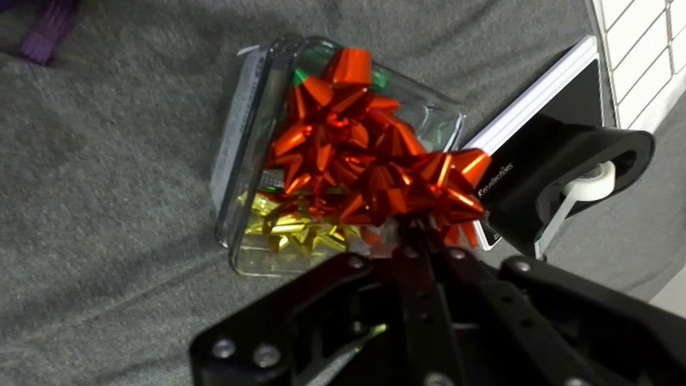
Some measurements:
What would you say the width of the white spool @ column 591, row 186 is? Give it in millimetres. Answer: 26 millimetres
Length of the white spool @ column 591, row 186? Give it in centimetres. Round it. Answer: 5 centimetres
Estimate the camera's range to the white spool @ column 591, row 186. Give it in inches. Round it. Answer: 14 inches
